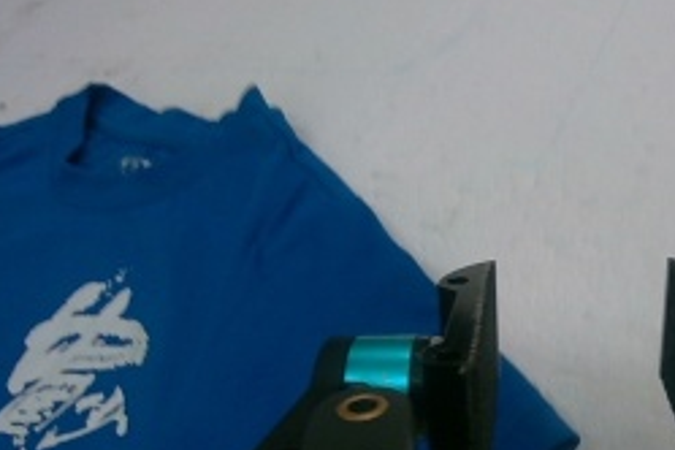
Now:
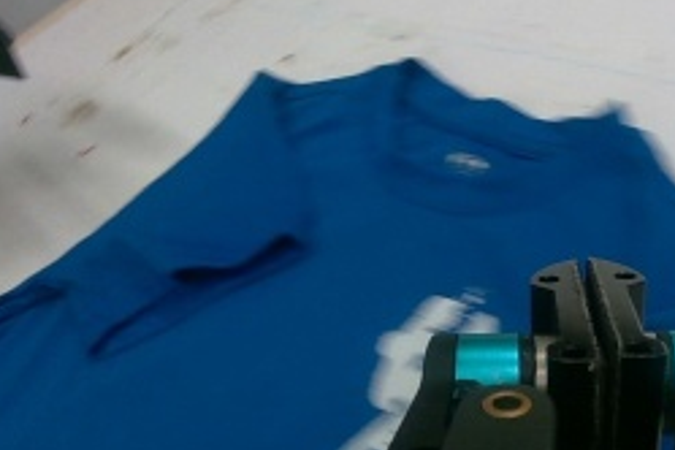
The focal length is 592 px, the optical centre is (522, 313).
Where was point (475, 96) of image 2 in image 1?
[157, 109]
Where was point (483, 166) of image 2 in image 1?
[146, 164]
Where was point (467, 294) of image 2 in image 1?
[117, 275]
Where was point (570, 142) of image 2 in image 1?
[228, 131]
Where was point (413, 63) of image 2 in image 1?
[99, 89]
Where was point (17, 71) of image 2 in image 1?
out of view
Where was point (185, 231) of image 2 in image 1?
out of view
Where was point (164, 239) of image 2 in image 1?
out of view
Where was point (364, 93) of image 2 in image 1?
[58, 123]
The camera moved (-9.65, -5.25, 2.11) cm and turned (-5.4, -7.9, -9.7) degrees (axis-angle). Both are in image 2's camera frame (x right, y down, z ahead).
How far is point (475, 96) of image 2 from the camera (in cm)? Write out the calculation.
In image 1: (157, 109)
Lens distortion: small
Corrected for the turn = (157, 109) rotated by (5.4, 7.9, 9.7) degrees = (291, 10)
Shift in x = 291 - 475 = -184 px
Pixels from centre = 291 - 522 = -231 px
Depth = (focal length * move right - pixels from centre * move ahead) / shift = (592 * (-9.65) - (-231) * 2.11) / (-184) = (-5712.8 - (-487.41)) / (-184) = -5225.39 / (-184) = 28.4 cm
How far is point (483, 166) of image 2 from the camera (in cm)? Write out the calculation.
In image 1: (146, 164)
Lens distortion: small
Corrected for the turn = (146, 164) rotated by (5.4, 7.9, 9.7) degrees = (275, 63)
Shift in x = 275 - 483 = -208 px
Pixels from centre = 275 - 522 = -247 px
Depth = (focal length * move right - pixels from centre * move ahead) / shift = (592 * (-9.65) - (-247) * 2.11) / (-208) = (-5712.8 - (-521.17)) / (-208) = -5191.63 / (-208) = 25.0 cm
